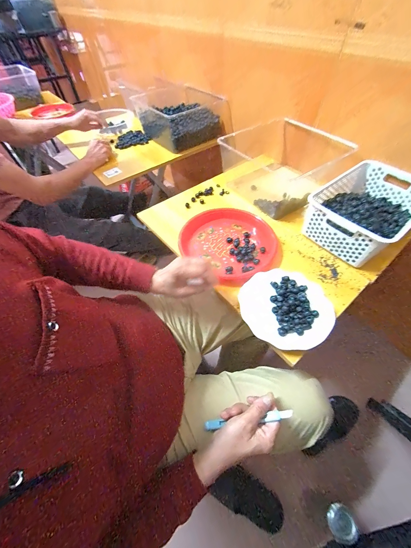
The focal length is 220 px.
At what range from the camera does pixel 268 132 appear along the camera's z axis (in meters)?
0.82

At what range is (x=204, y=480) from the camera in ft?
1.06

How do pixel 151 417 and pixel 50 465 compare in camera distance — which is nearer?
pixel 50 465

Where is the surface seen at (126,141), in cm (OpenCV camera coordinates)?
(-35.9, -59.8, 98.2)

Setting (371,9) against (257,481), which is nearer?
(371,9)

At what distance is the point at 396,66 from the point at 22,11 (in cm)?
226.9

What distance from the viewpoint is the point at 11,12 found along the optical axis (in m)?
1.36

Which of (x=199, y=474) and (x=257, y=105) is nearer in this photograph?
(x=199, y=474)

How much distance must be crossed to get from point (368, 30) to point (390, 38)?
0.06 meters

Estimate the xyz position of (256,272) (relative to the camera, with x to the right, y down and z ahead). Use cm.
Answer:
(11.9, -0.4, 50.7)

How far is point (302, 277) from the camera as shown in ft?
1.64

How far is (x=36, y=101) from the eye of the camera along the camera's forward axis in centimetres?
127.9

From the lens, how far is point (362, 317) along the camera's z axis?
2.955 ft

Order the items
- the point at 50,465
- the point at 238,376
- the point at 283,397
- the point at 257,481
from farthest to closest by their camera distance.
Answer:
the point at 257,481, the point at 238,376, the point at 283,397, the point at 50,465

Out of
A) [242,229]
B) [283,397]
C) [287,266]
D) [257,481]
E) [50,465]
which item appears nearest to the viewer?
[50,465]

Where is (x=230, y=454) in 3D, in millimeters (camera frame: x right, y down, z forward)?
(38, 269, 325)

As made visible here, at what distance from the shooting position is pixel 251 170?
2.691ft

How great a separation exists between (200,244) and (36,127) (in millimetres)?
885

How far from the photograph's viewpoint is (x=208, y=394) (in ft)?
1.49

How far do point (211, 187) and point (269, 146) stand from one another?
32.7cm

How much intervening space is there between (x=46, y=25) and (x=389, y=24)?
2.25 meters

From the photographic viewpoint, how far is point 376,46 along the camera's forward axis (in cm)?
53.5

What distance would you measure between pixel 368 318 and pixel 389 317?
0.07 meters
